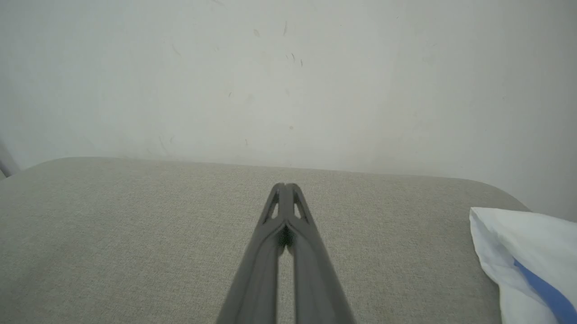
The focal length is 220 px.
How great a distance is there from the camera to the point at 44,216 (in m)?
0.309

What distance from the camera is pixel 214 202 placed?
1.121 ft

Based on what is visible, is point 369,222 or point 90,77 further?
point 90,77

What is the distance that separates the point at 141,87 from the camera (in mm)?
574

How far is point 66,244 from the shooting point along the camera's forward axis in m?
0.265

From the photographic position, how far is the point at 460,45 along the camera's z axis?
1.362 feet

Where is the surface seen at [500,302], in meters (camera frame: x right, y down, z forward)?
(0.200, 0.132, 0.197)

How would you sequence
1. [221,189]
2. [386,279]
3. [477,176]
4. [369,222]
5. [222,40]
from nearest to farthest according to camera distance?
[386,279], [369,222], [221,189], [222,40], [477,176]

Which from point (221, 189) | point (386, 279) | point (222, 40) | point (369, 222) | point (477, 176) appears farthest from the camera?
point (477, 176)

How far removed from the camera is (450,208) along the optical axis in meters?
0.339

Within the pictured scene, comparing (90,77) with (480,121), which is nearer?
(480,121)

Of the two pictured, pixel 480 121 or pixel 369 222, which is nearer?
pixel 369 222

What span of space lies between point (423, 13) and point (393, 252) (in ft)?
1.387

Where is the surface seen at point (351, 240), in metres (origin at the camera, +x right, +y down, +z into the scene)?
(0.080, 0.098, 0.274)

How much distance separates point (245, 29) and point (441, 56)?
39.6cm

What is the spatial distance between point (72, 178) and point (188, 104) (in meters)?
0.289

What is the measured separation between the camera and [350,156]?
22.89 inches

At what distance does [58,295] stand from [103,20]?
1.889 ft

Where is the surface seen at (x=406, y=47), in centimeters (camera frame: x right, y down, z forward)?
(23.4, -22.6, 43.1)

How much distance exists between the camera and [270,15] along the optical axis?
43.6cm

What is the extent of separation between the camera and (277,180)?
409 mm

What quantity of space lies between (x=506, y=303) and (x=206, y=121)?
626 millimetres

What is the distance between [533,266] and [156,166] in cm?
57.7
